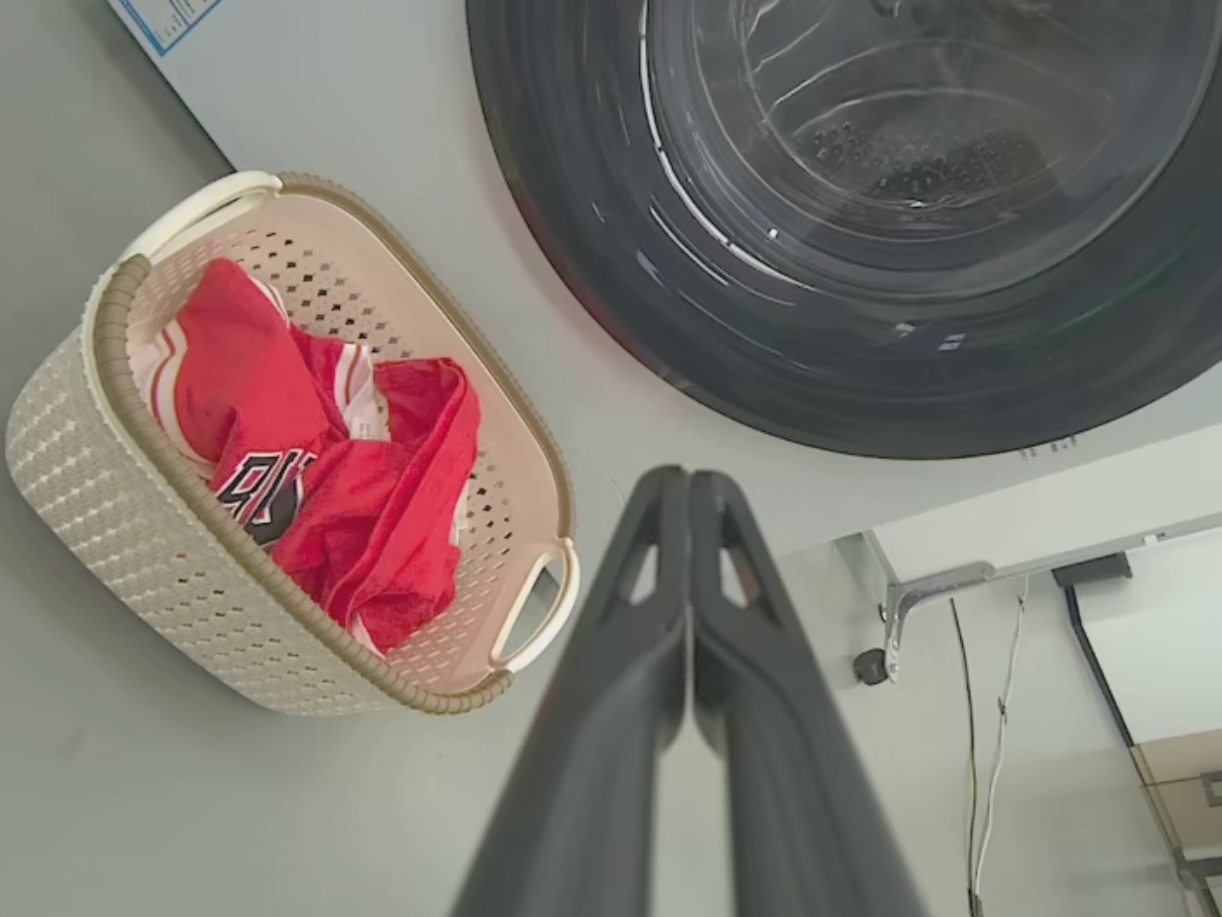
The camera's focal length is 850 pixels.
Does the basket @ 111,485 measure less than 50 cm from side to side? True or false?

true

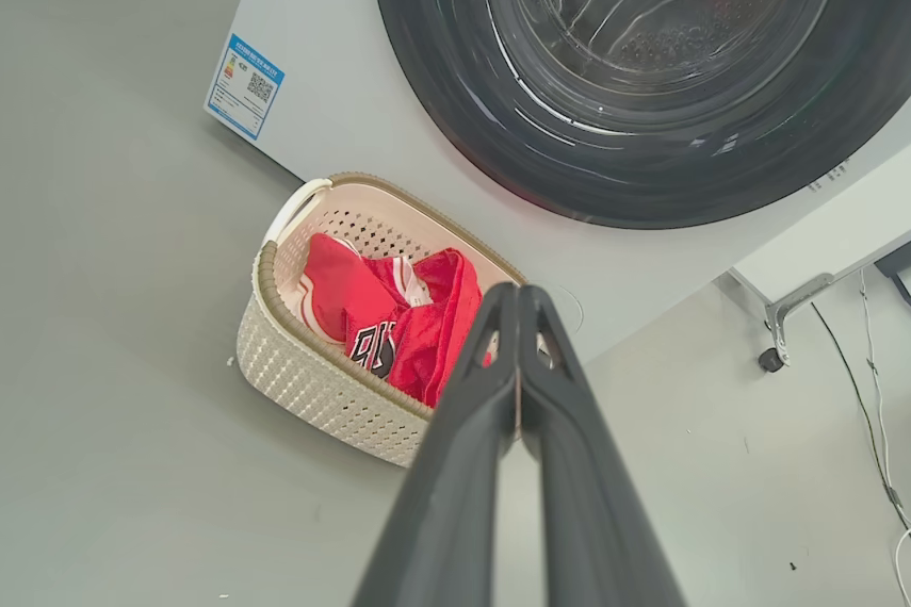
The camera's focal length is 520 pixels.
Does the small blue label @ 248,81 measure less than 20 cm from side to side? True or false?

true

